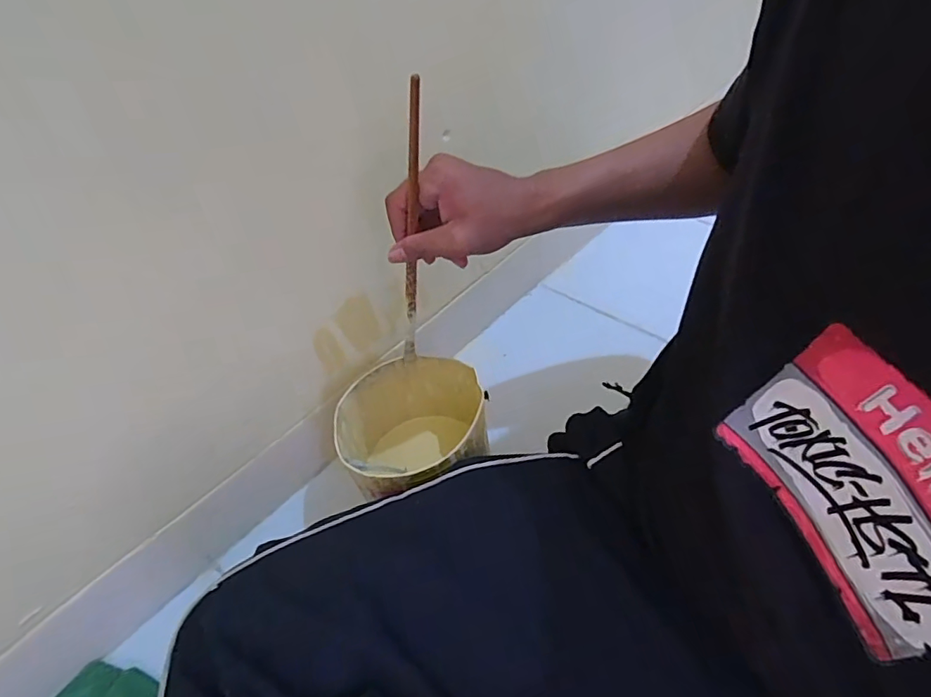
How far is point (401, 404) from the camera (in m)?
0.501
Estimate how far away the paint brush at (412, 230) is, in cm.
44.6
